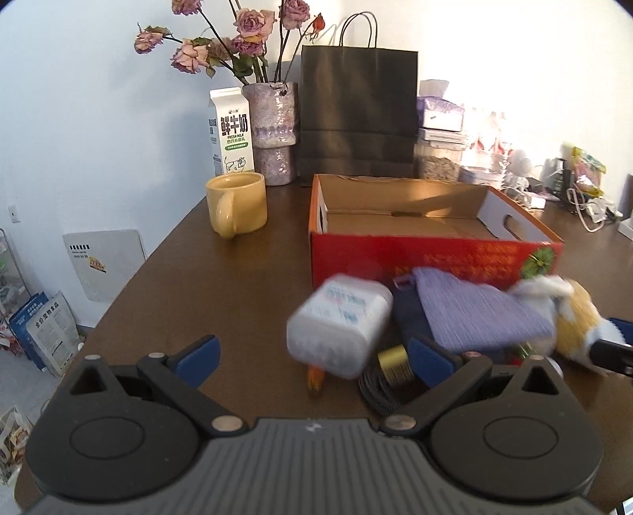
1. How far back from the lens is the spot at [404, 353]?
Depth: 20.3 cm.
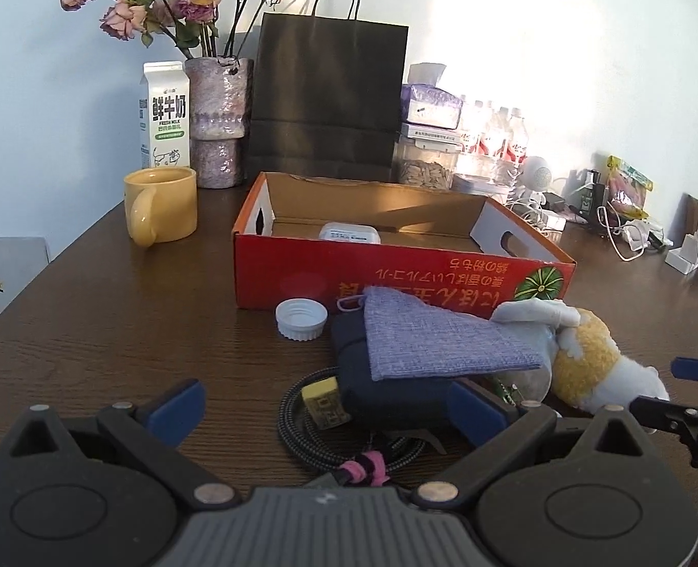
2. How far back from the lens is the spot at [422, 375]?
Depth: 19.1 cm.
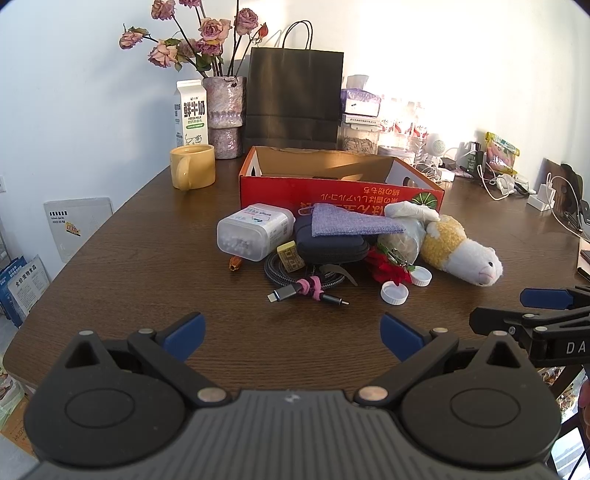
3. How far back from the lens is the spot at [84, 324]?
Depth: 21.4 cm.
